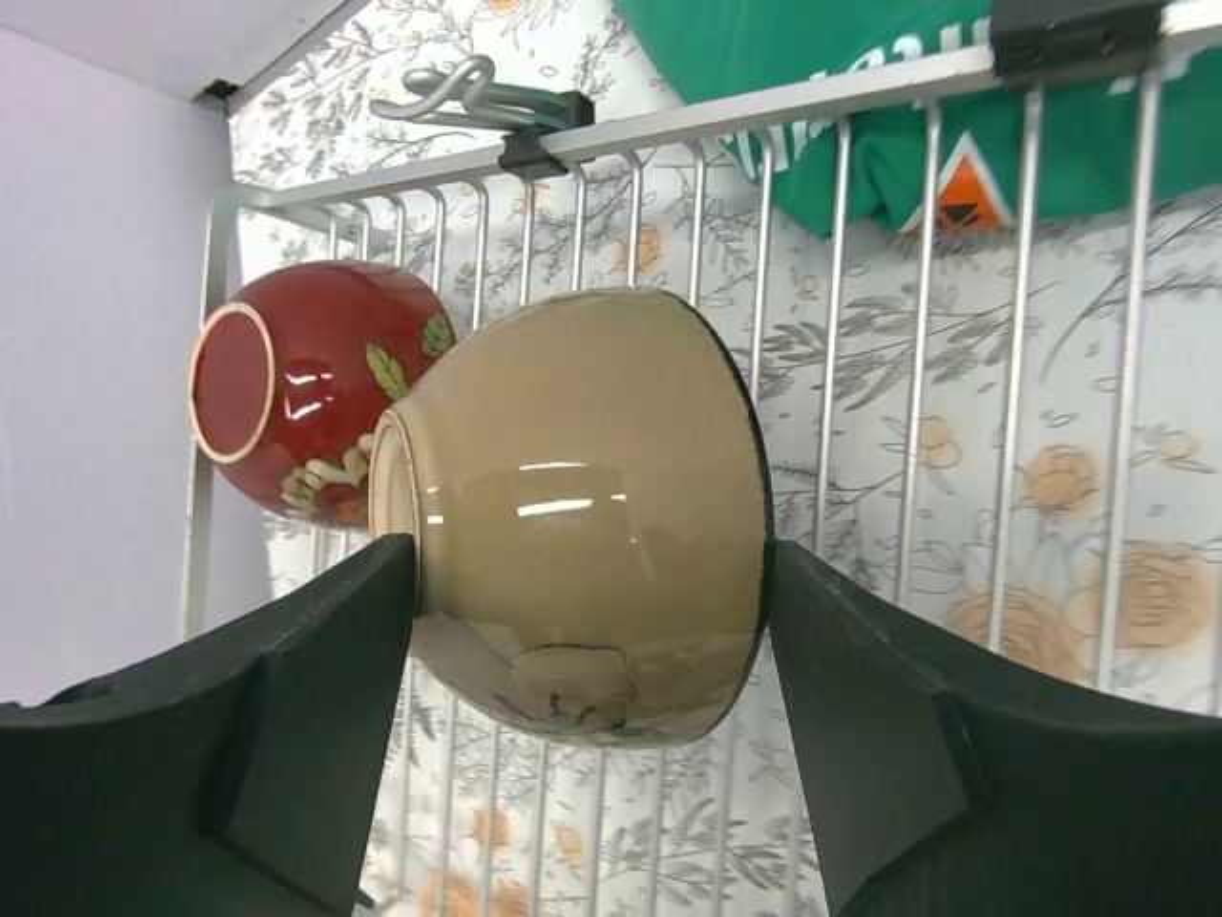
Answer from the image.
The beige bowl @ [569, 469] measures eight centimetres across.
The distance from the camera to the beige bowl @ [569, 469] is fourteen centimetres.
